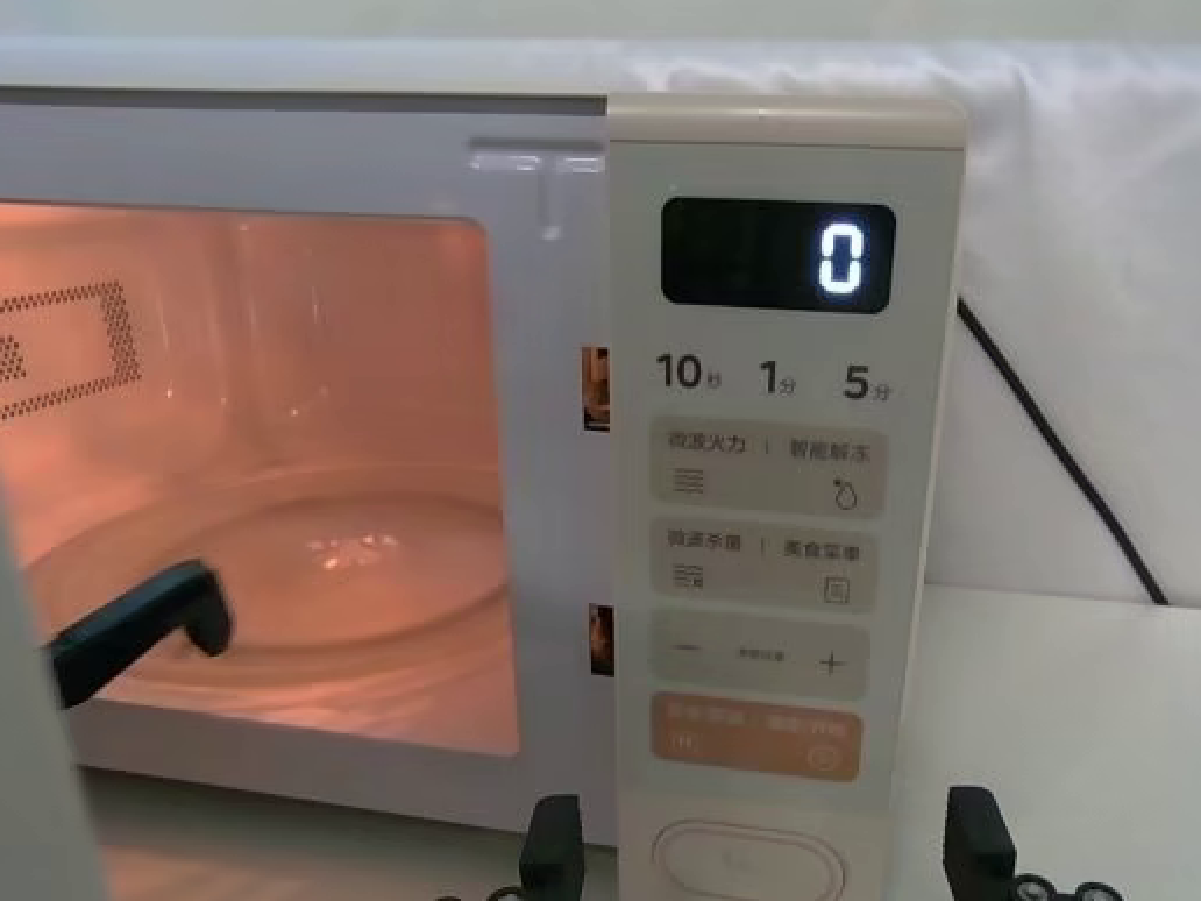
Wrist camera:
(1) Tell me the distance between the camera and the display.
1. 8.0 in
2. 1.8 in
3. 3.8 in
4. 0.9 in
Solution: 1
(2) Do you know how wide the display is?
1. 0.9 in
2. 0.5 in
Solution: 1
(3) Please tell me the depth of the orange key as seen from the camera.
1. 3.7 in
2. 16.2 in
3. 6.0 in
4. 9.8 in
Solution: 4
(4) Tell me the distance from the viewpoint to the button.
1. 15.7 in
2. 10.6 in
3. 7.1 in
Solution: 2
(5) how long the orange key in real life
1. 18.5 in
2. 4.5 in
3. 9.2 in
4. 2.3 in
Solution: 4
